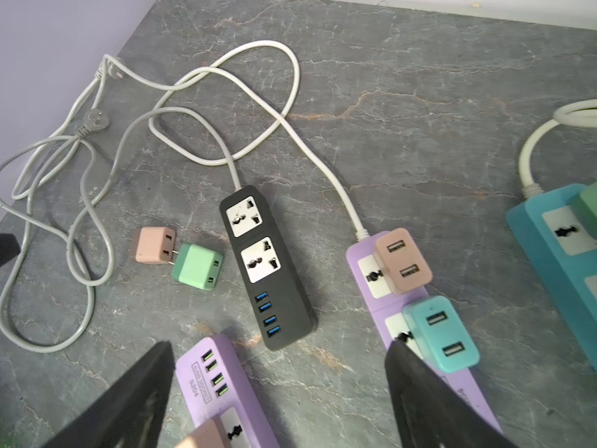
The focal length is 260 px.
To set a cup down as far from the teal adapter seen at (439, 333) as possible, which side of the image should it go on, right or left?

left

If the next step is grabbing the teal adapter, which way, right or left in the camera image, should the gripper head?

right

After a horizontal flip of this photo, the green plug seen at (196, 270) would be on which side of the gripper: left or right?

right

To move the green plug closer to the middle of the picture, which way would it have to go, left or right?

right

